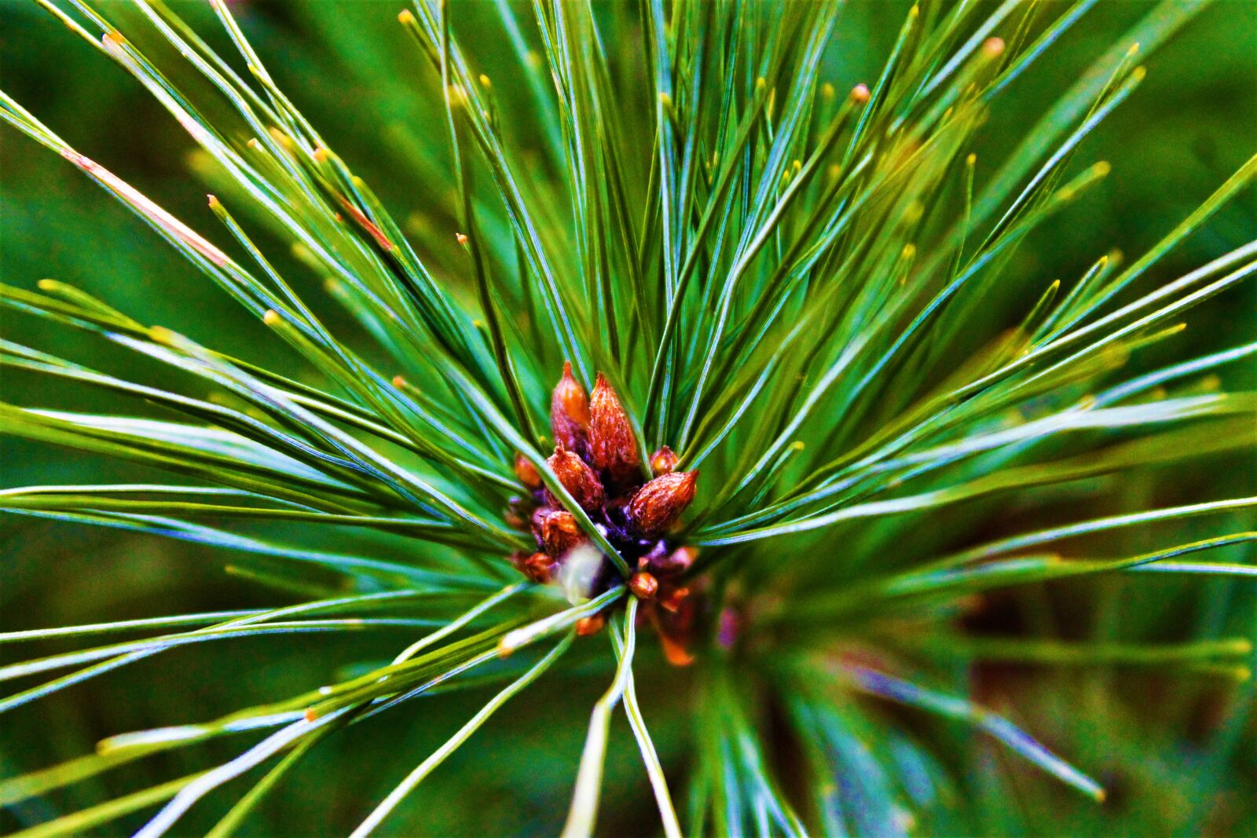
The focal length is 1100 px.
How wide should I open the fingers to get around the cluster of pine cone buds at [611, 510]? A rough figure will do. approximately 18 millimeters
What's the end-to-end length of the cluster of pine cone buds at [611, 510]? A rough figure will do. approximately 28 millimeters
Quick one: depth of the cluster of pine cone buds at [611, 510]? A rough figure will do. approximately 98 millimeters
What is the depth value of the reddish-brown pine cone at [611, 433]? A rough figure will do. approximately 95 millimeters
